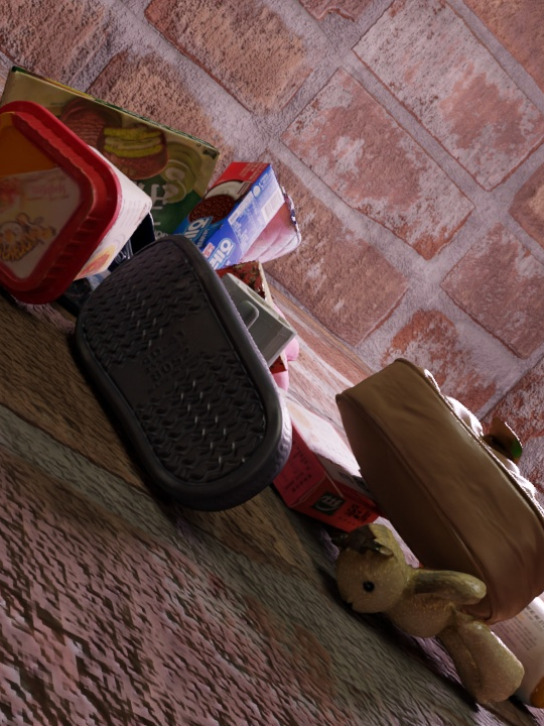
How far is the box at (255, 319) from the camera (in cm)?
92.5
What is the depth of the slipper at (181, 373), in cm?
61.3
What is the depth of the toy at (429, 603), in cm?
62.2
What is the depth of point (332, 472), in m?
0.749
